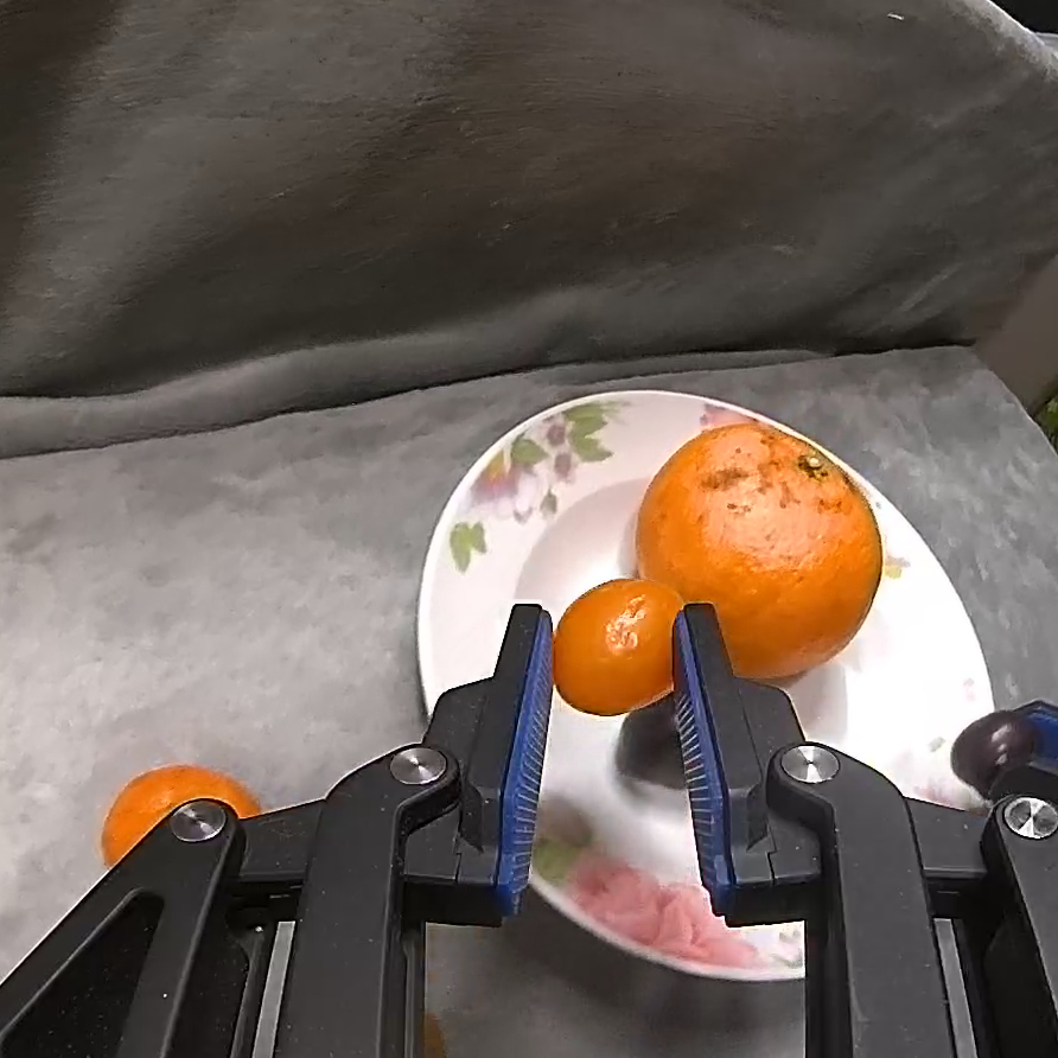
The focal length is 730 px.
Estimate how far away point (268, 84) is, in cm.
13.9
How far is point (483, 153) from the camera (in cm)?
18.3
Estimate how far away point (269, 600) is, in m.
0.172
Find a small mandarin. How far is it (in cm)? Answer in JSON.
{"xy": [617, 644], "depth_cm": 12.7}
